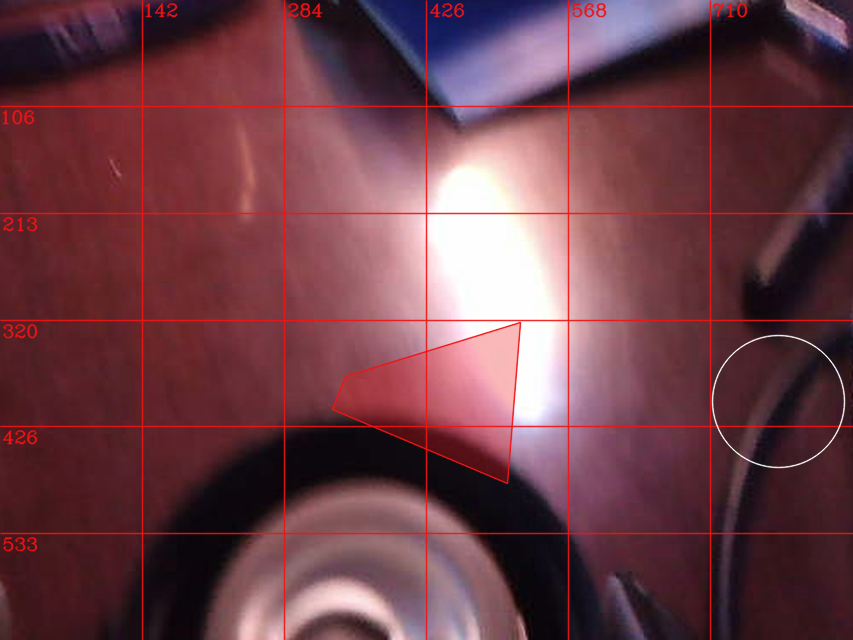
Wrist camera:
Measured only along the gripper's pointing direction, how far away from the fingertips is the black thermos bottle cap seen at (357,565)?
8 mm
